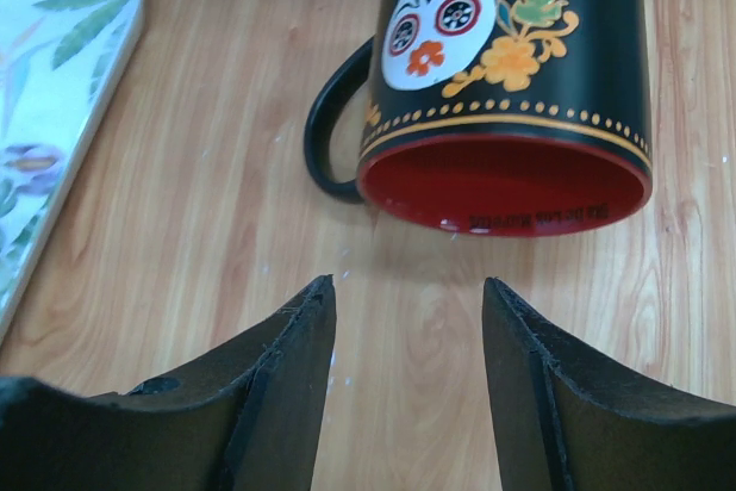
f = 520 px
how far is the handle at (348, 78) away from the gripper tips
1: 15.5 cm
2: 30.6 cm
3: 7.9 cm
1
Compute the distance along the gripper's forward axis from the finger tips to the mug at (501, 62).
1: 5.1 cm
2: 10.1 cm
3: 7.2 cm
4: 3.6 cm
1
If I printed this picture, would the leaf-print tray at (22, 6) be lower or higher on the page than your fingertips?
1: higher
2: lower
1
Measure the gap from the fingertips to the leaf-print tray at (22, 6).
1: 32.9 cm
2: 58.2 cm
1
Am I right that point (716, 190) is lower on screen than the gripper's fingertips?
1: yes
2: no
2
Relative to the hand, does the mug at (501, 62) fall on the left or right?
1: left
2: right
2
